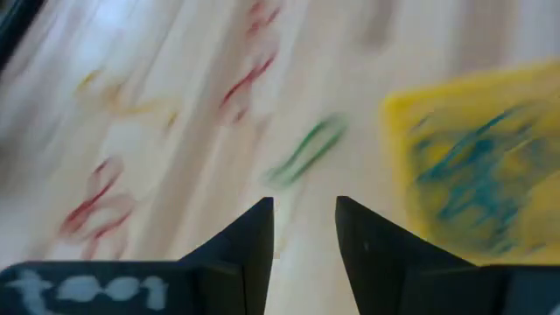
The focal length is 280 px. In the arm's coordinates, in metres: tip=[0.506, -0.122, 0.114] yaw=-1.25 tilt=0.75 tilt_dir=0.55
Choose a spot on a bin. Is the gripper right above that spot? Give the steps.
Bin: pixel (472, 166)
Where the gripper would land: (328, 240)
Offset right in the image ≈ 0.105 m
Offset up in the image ≈ 0.046 m
Image right, in the arm's axes = (cos(yaw), sin(yaw)) = (cos(-1.25), sin(-1.25)) = (0.315, -0.949)
Image up, in the arm's axes = (-sin(yaw), cos(yaw)) = (0.949, 0.315)
Move = offset right × image right + offset up × image up = 0.105 × (0.315, -0.949) + 0.046 × (0.949, 0.315) = (0.077, -0.085) m
Goal = tip + move = (0.506, -0.122) + (0.077, -0.085) = (0.583, -0.207) m
Length of the move = √(0.077² + (-0.085)²) = 0.115 m
Lined up (within 0.02 m)? 0.115 ≥ 0.02, so no
